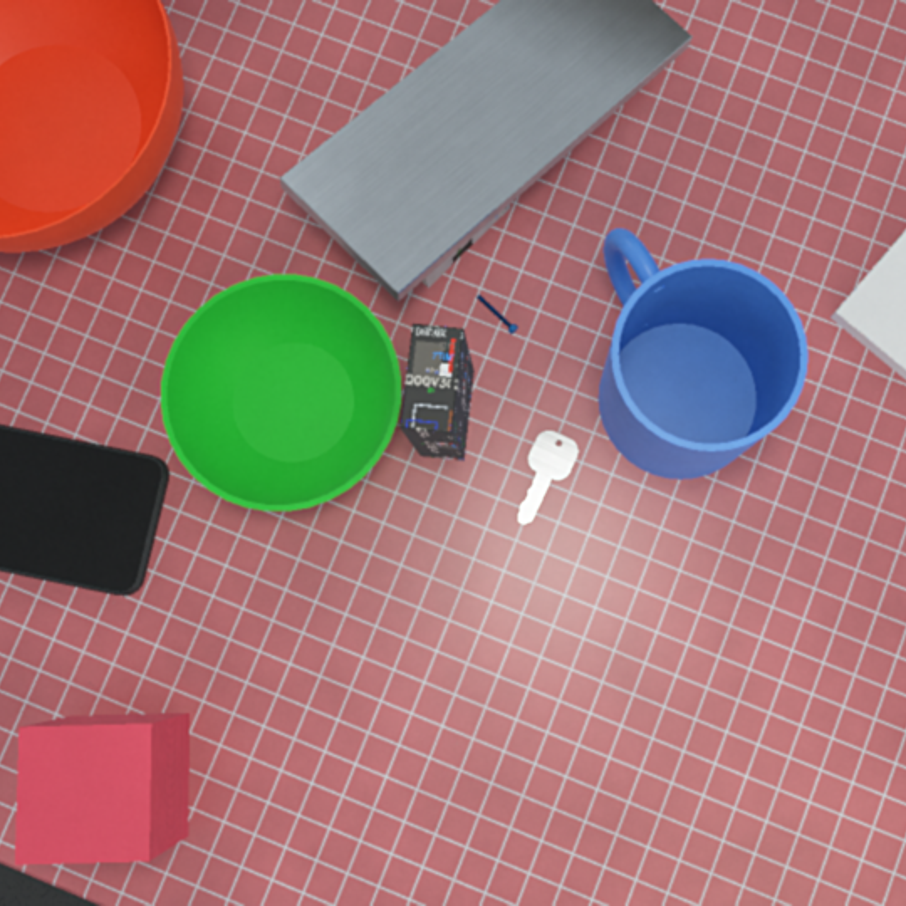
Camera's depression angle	81 degrees
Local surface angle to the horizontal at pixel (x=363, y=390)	37 degrees
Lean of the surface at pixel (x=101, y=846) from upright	90 degrees
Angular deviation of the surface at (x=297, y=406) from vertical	90 degrees
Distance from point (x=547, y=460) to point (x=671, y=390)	7.3 centimeters
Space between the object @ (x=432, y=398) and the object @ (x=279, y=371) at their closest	0.9 centimeters
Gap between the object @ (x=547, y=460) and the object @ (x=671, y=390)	1.7 centimeters
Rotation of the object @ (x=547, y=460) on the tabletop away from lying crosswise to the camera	64 degrees
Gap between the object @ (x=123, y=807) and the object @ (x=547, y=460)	18.9 centimeters
